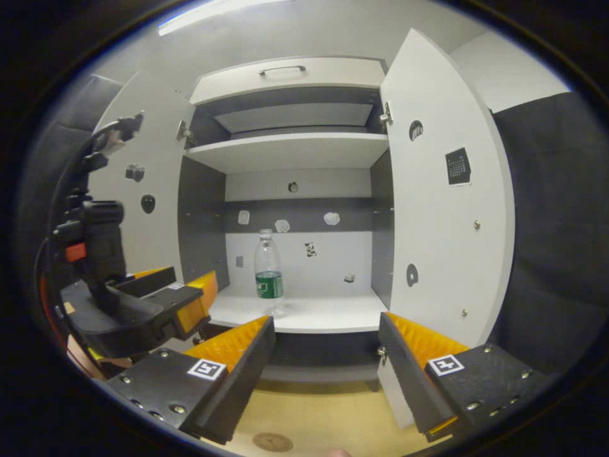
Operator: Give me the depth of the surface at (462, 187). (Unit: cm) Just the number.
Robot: 15.9
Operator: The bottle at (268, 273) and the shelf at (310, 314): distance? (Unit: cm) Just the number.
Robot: 14.9
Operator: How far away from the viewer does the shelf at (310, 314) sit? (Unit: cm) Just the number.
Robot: 43.6
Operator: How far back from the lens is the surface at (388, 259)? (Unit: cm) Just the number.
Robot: 43.9
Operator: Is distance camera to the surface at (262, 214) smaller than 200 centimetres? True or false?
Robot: True
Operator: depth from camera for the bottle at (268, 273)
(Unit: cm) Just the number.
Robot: 43.3
